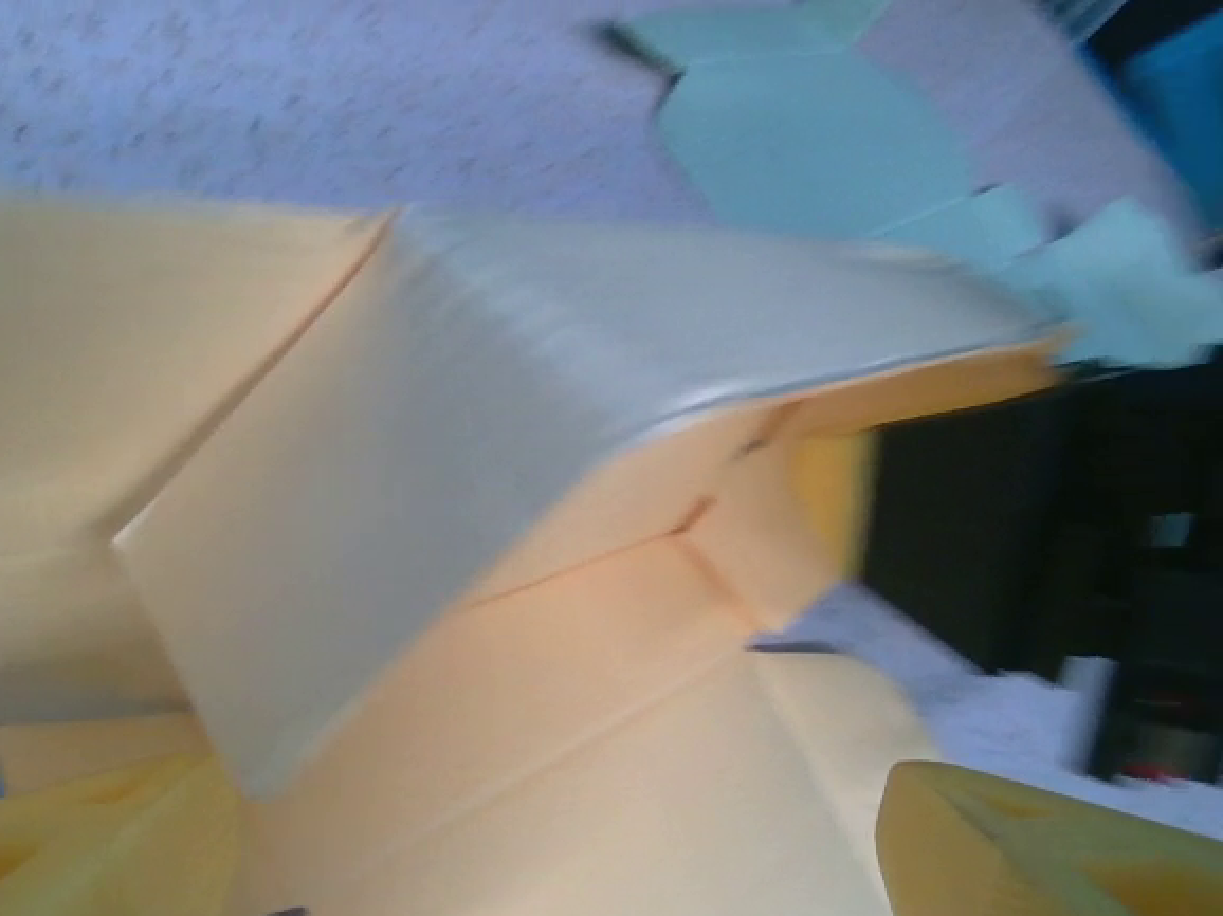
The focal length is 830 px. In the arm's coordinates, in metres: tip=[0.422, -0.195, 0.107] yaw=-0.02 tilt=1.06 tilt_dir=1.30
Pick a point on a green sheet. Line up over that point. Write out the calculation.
Green sheet: at (800, 142)
Where the gripper would land: (370, 881)
Error right in the image ~ 0.156 m
Error up in the image ~ 0.314 m
Image right, in the arm's axes = (cos(yaw), sin(yaw)) = (cos(-0.02), sin(-0.02)) = (1.000, -0.020)
Image up, in the arm's axes = (-sin(yaw), cos(yaw)) = (0.020, 1.000)
Move = error right * image right + error up * image up = 0.156 * (1.000, -0.020) + 0.314 * (0.020, 1.000) = (0.162, 0.311) m
New position = tip + move = (0.422, -0.195) + (0.162, 0.311) = (0.584, 0.116) m
Distance to move = sqrt(0.162**2 + 0.311**2) = 0.351 m
Lined up before moving (within 0.02 m)? 0.351 >= 0.02, so no
